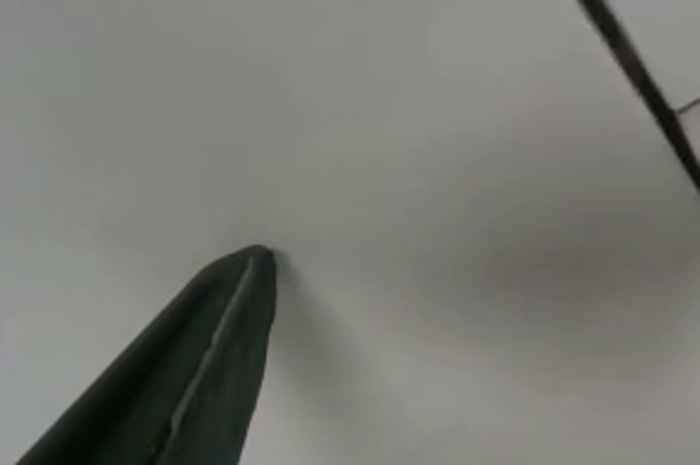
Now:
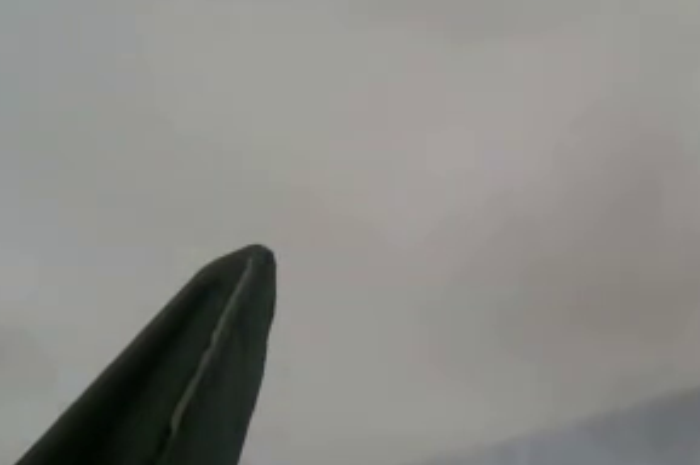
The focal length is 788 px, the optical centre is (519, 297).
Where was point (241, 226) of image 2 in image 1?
out of view
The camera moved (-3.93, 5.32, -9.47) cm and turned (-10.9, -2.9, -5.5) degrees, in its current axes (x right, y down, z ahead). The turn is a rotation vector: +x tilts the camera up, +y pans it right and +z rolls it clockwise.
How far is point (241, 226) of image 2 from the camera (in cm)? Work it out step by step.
Same point in image 1: out of view, so can't triangulate
Estimated depth ~ 27.0 cm
